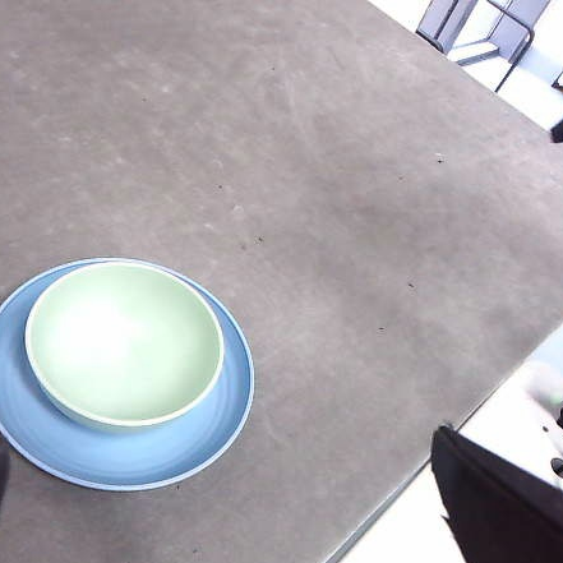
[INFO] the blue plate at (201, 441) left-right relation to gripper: left
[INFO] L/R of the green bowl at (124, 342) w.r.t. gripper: left
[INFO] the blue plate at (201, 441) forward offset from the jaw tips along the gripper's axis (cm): 25
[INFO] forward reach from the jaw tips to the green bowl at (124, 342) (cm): 31
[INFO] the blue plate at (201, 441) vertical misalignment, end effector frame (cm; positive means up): -17
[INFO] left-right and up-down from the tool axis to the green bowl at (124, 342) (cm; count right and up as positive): (-8, -11)
